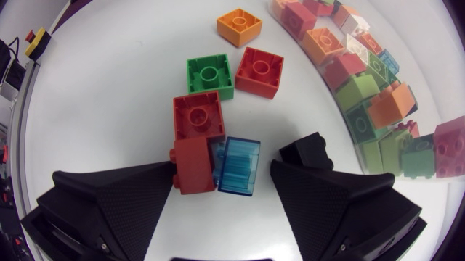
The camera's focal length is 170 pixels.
(1) Of the orange brick near (240, 26) and the tipped red brick near (193, 168), which sits deeper in the scene? Answer in a sentence.
Solution: In this photo, of the orange brick near (240, 26) and the tipped red brick near (193, 168), the more distant one is the orange brick.
(2) What is the distance between the camera and the green brick near (211, 76)? Answer in a sentence.
Solution: The green brick near (211, 76) has a depth from the camera of 12.6cm.
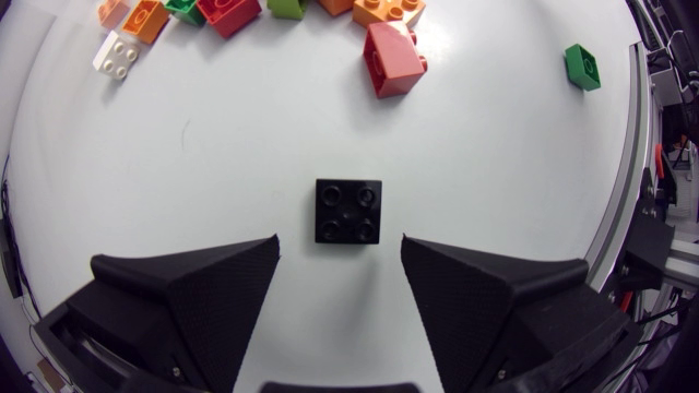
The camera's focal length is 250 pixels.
(3) What is the distance between the camera and the lone black brick near (348, 211)? Answer in a sentence.
Solution: The lone black brick near (348, 211) has a depth from the camera of 11.7cm.
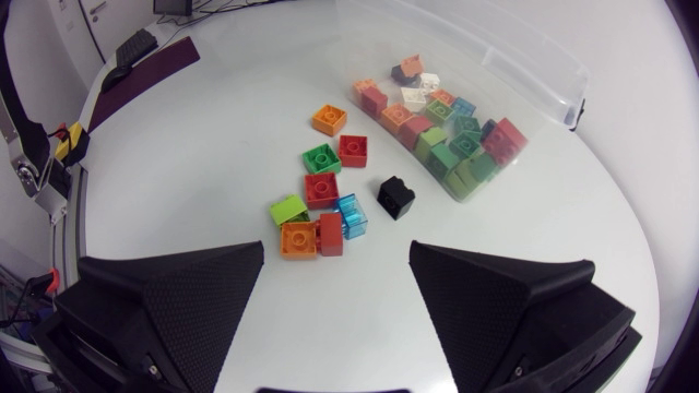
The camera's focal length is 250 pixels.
(4) What is the distance between the camera and the container near (532, 68)? Answer in a sentence.
Solution: The container near (532, 68) has a depth from the camera of 21.0cm.
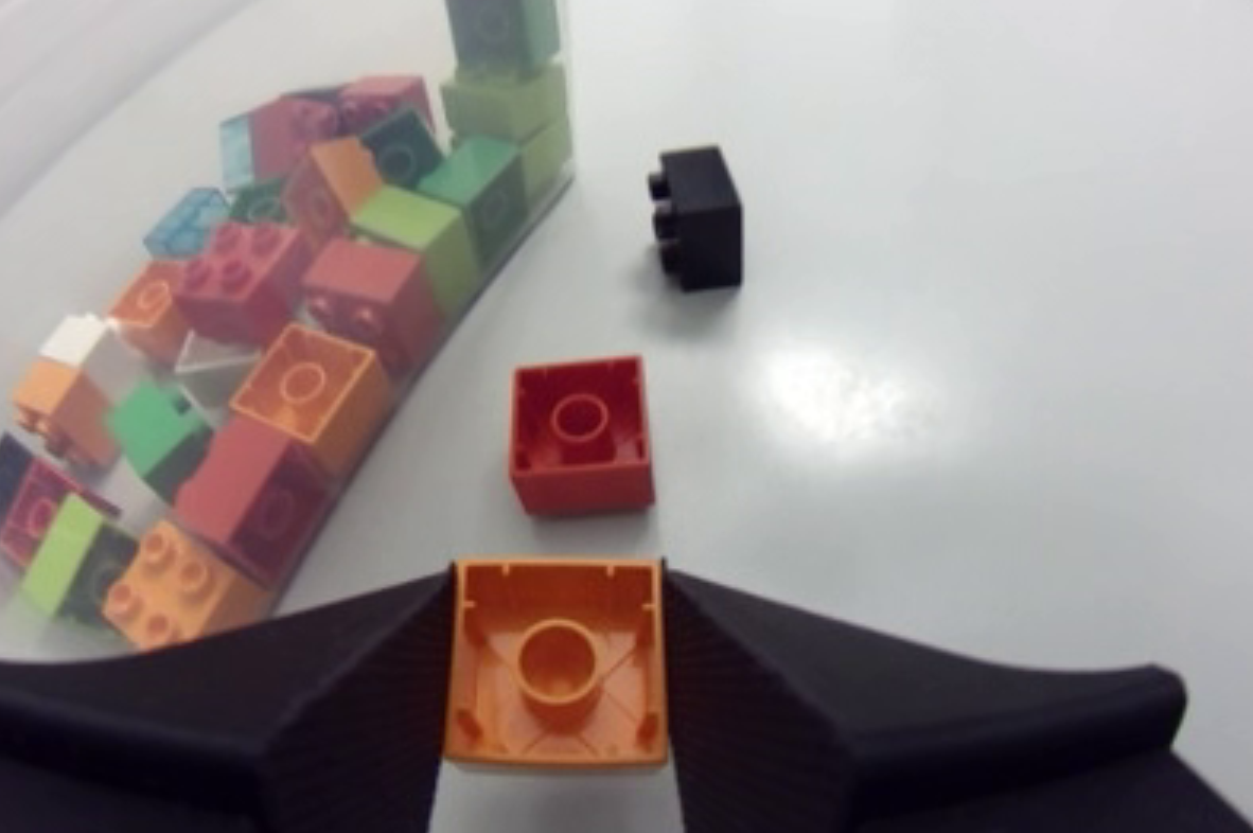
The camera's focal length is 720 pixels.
(5) What is the distance between the camera and the small orange duplo brick near (558, 662)? Answer in a sentence.
Solution: The small orange duplo brick near (558, 662) has a depth from the camera of 9.9cm.
